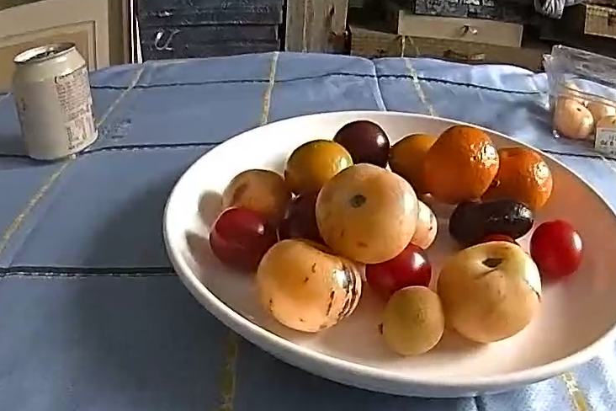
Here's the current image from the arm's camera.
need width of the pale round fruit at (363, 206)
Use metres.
about 0.044 m
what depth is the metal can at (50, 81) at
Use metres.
about 0.354 m
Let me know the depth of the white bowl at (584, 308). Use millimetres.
about 225 mm
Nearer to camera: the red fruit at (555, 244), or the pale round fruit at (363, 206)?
the pale round fruit
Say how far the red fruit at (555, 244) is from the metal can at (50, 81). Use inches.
about 14.4 in
